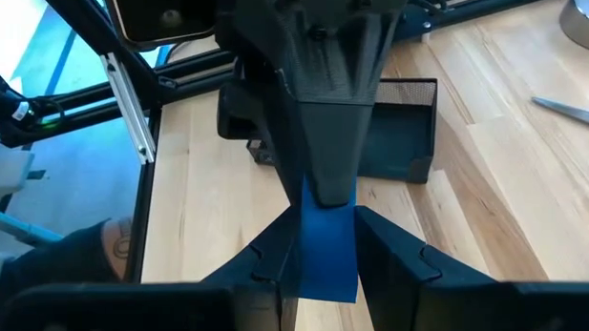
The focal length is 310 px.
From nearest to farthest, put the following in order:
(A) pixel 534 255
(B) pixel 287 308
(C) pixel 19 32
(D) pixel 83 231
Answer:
(B) pixel 287 308
(A) pixel 534 255
(D) pixel 83 231
(C) pixel 19 32

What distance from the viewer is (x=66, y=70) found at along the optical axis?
2.171 metres

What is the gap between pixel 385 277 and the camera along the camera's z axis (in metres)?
0.074

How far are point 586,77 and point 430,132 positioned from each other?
0.637ft

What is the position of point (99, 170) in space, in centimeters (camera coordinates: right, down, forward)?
(-100.5, 2.5, 161.2)

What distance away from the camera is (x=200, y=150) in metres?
0.429

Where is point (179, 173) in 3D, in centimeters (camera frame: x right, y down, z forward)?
(-15.3, 1.0, 41.7)

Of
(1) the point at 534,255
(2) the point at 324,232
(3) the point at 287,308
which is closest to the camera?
(3) the point at 287,308

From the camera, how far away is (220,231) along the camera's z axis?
0.359 metres

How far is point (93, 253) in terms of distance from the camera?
568 mm

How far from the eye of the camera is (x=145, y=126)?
17.29 inches

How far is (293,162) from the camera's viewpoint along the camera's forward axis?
0.376 ft

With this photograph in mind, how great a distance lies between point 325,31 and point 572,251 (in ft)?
1.022

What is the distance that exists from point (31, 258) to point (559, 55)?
3.048 ft

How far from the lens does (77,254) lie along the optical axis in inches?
22.73

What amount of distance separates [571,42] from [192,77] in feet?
1.717

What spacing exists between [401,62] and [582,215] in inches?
10.52

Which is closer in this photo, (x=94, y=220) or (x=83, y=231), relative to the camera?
(x=83, y=231)

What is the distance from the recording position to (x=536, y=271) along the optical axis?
26.5 centimetres

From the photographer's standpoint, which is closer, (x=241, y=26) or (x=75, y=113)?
(x=241, y=26)

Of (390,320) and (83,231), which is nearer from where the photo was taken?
(390,320)

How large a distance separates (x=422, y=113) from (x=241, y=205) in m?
0.243

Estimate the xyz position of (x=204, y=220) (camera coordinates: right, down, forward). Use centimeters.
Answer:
(-10.7, 6.6, 37.1)
